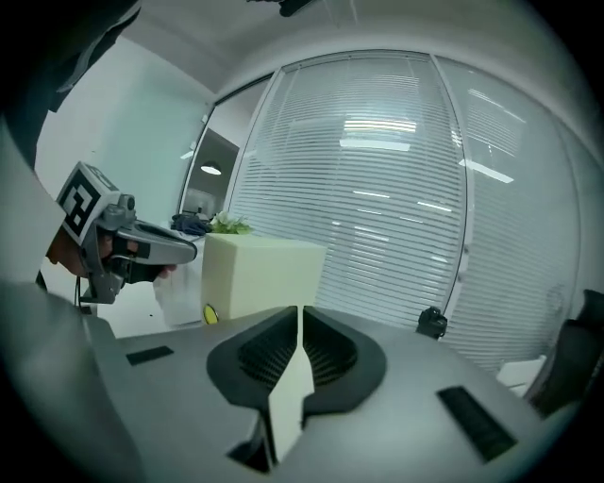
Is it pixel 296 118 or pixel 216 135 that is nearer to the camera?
pixel 296 118

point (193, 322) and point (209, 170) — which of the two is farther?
point (209, 170)

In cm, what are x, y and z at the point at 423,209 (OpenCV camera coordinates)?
(41.7, -9.7, 40.3)

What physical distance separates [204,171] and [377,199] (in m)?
1.929

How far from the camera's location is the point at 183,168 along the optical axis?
107.3cm

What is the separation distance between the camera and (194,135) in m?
1.059

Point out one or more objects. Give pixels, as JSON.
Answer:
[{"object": "box", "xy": [260, 274]}]

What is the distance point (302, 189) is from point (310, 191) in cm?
3.8

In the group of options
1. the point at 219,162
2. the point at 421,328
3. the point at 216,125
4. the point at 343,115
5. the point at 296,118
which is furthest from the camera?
the point at 219,162

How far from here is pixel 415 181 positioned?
1.366ft

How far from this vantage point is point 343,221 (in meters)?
0.521

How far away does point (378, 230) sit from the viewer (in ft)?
1.528

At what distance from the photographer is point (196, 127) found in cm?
104.2

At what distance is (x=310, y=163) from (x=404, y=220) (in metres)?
0.452

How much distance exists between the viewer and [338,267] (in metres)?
0.514

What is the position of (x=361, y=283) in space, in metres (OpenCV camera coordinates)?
(0.210, 0.163, 0.473)

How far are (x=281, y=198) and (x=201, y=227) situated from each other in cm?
36.2

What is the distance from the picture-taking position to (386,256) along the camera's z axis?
0.448 metres
